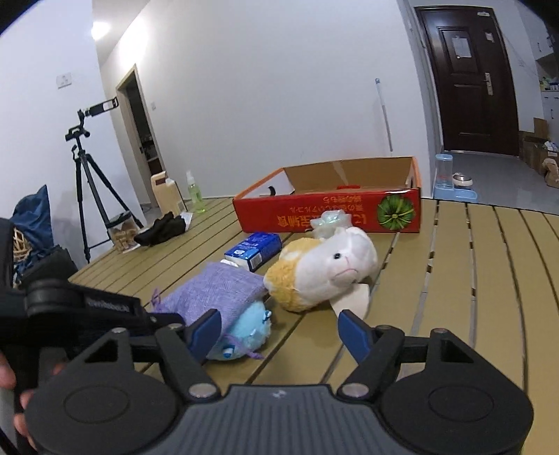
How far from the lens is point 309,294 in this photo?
244mm

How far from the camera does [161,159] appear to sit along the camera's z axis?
2.951m

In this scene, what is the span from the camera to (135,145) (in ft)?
10.858

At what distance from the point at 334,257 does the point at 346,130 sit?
155.8 centimetres

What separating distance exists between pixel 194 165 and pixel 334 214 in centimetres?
263.5

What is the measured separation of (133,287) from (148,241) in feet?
0.634

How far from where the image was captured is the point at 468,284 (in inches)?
9.31

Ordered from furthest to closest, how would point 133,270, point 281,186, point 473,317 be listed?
point 281,186, point 133,270, point 473,317

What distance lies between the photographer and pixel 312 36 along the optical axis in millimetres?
1235

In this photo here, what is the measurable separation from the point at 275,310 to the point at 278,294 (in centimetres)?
3.7

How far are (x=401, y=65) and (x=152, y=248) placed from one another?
5.010ft

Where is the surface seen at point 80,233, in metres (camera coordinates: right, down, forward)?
(-1.081, -0.102, 1.107)

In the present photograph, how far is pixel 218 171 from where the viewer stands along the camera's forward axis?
8.009 feet

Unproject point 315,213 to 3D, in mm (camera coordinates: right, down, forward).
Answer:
(57, -62, 411)

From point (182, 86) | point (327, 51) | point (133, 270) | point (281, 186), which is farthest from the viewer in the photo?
point (182, 86)

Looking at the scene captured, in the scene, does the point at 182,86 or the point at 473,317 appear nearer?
the point at 473,317

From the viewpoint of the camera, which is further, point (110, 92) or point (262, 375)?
point (110, 92)

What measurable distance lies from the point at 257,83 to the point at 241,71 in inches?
7.82

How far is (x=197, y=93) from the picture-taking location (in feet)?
6.705

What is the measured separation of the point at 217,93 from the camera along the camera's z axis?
1915 millimetres

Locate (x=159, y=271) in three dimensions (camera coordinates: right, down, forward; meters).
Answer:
(-0.229, 0.037, 0.458)

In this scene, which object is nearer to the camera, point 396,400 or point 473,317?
point 396,400

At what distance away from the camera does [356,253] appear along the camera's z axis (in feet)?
0.723
